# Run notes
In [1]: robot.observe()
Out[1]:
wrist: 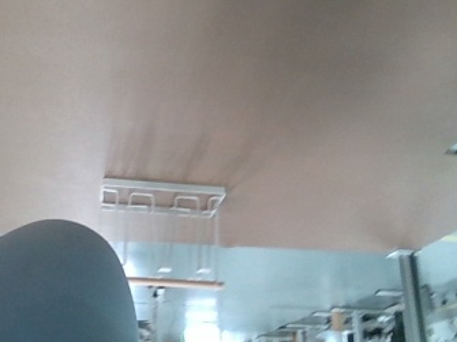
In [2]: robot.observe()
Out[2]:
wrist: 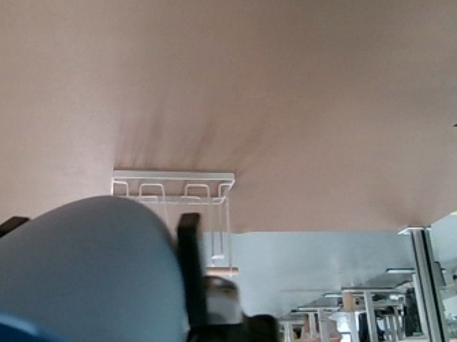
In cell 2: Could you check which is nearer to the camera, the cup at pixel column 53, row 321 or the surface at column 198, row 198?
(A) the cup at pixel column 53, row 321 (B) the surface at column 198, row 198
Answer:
(A)
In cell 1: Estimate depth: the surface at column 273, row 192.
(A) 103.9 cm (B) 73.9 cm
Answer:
(A)
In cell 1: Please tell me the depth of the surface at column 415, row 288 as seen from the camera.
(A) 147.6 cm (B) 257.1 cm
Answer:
(A)
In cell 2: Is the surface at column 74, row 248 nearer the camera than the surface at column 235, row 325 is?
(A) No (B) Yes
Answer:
(B)
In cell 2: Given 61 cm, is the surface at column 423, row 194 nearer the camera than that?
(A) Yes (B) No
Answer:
(B)
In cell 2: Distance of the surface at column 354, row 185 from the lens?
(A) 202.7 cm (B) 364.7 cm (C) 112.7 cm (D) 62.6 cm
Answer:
(C)
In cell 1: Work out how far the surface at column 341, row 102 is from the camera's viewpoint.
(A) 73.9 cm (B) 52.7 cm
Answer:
(A)
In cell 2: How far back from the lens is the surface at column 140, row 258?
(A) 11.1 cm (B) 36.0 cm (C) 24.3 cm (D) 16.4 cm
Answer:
(D)
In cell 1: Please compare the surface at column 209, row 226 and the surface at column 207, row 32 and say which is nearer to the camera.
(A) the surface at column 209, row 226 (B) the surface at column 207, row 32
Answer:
(B)
